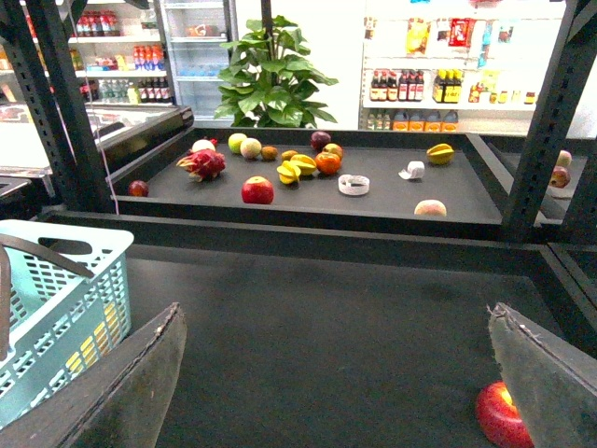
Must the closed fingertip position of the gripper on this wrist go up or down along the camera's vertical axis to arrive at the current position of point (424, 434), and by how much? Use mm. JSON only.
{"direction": "down", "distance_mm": 255}

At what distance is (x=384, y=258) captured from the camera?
811 mm

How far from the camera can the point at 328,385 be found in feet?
1.857

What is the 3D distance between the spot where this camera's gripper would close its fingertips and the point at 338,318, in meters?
0.602

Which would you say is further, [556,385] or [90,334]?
[90,334]

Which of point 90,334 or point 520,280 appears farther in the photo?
point 520,280

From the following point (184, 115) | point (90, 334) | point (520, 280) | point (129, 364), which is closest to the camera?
point (129, 364)

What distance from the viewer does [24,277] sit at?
64.0 cm

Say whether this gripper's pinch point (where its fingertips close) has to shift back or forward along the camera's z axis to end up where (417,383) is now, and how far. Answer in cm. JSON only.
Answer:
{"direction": "forward", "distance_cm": 46.3}

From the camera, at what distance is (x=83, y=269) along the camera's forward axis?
489 millimetres

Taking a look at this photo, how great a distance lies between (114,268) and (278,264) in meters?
0.351

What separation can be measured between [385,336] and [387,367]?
0.210 feet

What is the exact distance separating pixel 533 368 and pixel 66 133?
1.013 metres

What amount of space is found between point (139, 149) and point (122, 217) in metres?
0.461

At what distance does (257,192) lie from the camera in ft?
3.398

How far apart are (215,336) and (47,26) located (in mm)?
702

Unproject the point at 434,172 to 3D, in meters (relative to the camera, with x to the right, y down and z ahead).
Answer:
(0.456, -0.191, 1.250)

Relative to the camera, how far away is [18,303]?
659 mm

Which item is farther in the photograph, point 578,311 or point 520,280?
point 520,280

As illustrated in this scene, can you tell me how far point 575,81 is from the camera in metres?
0.622

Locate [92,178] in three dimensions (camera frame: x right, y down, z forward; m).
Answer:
(-0.510, -0.124, 0.912)

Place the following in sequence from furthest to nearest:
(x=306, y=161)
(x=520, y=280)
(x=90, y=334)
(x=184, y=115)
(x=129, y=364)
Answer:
(x=184, y=115)
(x=306, y=161)
(x=520, y=280)
(x=90, y=334)
(x=129, y=364)

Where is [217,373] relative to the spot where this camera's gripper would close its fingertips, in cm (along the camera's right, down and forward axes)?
(-13.6, 20.7, 48.6)

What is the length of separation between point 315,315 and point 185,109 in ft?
3.811

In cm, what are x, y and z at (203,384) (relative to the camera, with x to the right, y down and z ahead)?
(-14.7, 24.0, 57.1)

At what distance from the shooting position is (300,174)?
1.240m

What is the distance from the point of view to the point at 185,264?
0.838 metres
